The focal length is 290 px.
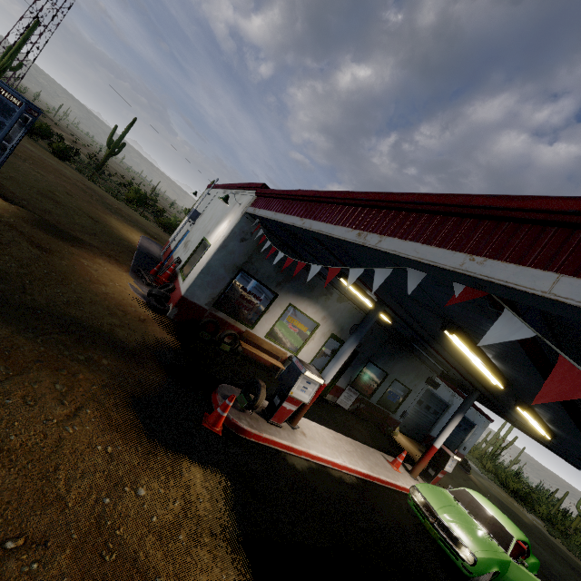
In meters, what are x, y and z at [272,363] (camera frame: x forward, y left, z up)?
(10.38, 0.63, -2.61)

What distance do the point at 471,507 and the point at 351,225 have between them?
8.86 meters

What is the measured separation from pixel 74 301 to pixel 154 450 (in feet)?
12.5

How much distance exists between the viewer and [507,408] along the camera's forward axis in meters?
11.3

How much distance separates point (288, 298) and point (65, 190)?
13460 mm

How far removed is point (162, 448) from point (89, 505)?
1313 mm

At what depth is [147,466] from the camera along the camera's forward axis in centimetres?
385

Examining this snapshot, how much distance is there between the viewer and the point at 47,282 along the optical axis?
604 cm

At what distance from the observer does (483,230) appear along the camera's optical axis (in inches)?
106

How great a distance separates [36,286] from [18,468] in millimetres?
4103

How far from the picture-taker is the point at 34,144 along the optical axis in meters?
23.2

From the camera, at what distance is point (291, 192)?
658cm

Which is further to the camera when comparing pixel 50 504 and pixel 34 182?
pixel 34 182

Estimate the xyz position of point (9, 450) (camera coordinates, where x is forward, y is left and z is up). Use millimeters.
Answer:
(2900, 2805, -1600)

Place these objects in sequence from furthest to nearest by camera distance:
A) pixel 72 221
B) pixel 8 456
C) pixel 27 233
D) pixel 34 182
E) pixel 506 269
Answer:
pixel 34 182
pixel 72 221
pixel 27 233
pixel 8 456
pixel 506 269

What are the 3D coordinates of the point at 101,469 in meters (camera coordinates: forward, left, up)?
(3.36, 2.19, -2.07)

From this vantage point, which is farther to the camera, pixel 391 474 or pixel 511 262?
pixel 391 474

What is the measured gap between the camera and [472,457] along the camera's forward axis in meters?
41.1

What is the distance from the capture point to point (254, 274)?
9.71 metres

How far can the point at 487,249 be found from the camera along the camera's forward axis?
2.55 metres

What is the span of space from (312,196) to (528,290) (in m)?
4.18

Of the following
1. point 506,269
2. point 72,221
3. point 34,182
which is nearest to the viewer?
point 506,269

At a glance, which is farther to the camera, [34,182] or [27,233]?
[34,182]
